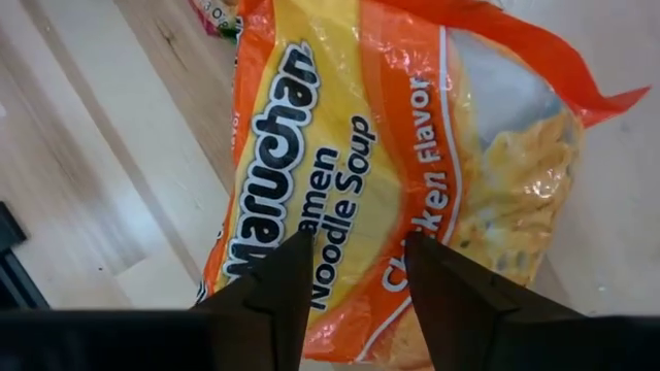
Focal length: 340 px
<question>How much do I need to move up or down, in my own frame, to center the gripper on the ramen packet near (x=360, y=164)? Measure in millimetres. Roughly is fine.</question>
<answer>28 millimetres up.</answer>
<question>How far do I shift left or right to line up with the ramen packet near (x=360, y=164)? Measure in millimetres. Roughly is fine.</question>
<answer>2 millimetres left.</answer>
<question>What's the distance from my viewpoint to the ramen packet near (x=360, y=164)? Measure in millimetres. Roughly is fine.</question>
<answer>97 millimetres.</answer>
